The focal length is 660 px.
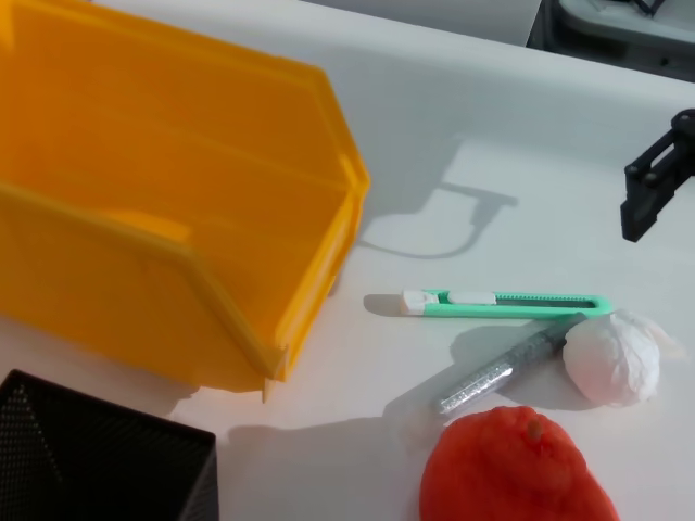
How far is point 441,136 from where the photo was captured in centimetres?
50.6

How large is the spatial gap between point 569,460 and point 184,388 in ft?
0.616

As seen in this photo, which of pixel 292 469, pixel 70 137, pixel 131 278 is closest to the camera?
pixel 131 278

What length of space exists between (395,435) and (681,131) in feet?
0.663

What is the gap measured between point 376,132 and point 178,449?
0.334 metres

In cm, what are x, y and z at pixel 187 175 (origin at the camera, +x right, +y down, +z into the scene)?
(-9.1, -5.3, 39.4)

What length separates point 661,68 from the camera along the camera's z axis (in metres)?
1.764

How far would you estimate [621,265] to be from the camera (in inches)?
17.01

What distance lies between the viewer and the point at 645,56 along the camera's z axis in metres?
1.753

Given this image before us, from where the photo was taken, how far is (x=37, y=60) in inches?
14.60

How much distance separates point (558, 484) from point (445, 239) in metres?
0.204

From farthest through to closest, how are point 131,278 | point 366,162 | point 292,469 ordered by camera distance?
point 366,162 → point 292,469 → point 131,278

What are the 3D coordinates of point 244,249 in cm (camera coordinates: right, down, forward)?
(-5.8, -0.9, 40.1)

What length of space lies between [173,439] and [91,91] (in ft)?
0.781

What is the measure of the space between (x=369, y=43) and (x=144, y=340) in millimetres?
375

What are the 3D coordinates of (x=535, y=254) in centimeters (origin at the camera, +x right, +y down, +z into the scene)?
(12.7, -0.6, 43.1)

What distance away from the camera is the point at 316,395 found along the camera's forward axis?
0.345m

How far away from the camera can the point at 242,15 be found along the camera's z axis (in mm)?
595

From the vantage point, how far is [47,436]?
24.6 cm

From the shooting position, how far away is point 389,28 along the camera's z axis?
1.986ft

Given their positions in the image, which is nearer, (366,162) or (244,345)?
(244,345)

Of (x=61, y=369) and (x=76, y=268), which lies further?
(x=61, y=369)

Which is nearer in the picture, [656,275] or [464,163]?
[656,275]
